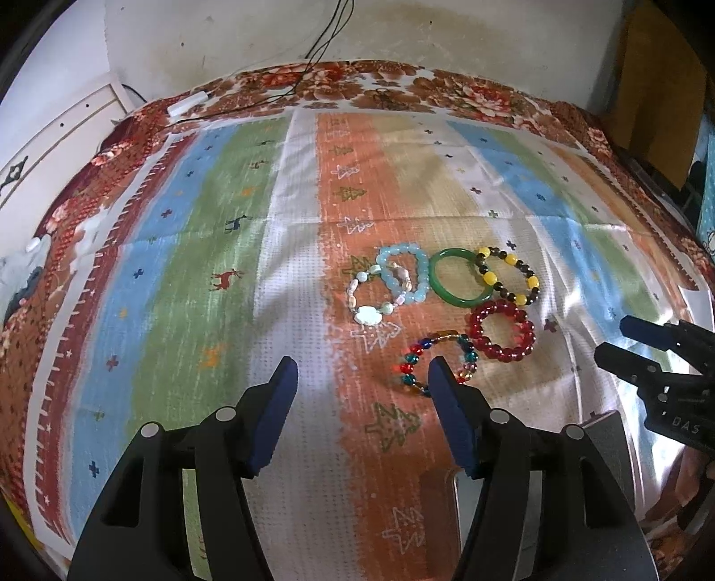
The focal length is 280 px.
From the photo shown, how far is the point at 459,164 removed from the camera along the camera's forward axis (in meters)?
0.414

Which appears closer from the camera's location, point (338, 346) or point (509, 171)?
point (338, 346)

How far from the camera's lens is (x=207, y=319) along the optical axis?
0.221 meters

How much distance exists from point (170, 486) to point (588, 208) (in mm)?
667

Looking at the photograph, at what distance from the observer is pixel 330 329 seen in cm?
22.6

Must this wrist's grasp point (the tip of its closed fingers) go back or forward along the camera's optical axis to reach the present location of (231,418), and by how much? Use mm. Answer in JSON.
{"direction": "back", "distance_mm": 60}

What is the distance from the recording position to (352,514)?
0.141 metres

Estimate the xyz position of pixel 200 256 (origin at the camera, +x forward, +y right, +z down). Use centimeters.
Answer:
(26.6, -18.0, -4.3)

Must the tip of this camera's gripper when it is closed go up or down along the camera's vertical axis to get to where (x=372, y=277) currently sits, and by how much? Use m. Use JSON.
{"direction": "up", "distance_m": 0.052}

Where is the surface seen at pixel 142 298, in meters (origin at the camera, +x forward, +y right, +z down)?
(0.229, -0.239, 0.004)

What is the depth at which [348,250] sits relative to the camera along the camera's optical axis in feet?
0.928

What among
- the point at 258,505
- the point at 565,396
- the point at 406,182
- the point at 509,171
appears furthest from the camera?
the point at 509,171

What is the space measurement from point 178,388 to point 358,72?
3.087 ft

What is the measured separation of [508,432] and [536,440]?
0.48 inches

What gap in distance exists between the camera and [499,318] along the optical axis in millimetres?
243

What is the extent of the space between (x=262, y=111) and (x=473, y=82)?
0.694 m

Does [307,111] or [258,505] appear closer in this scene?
[258,505]

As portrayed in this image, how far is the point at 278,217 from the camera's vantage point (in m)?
0.307

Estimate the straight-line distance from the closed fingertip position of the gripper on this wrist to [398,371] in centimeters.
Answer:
8.8

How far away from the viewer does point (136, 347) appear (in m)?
0.197

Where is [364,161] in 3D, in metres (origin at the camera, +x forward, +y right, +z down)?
(0.398, 0.003, -0.211)

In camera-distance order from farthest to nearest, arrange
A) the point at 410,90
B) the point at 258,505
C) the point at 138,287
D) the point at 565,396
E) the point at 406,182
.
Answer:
the point at 410,90 → the point at 406,182 → the point at 138,287 → the point at 565,396 → the point at 258,505

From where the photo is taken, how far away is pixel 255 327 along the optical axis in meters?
0.221

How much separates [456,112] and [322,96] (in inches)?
14.68

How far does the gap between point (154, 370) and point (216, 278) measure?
11.1cm

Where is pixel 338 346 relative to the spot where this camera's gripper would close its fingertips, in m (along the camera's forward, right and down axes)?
(0.087, -0.019, 0.006)

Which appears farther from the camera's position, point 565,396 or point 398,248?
point 398,248
